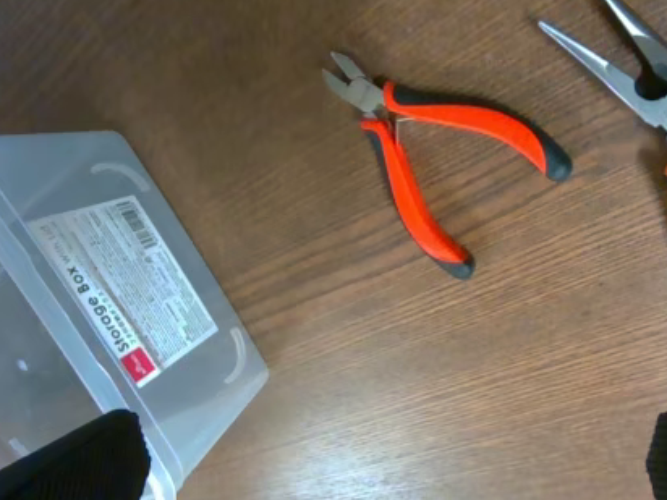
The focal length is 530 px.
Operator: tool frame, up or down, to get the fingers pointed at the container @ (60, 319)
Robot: Down.
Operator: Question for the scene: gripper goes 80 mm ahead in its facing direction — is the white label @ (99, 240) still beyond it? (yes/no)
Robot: Yes.
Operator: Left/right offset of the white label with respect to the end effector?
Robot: Left: 136 mm.
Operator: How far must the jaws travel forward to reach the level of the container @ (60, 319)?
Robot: 103 mm.
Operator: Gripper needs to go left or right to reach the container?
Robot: Left.
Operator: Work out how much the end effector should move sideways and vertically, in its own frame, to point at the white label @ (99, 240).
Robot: Left: 136 mm, down: 26 mm.
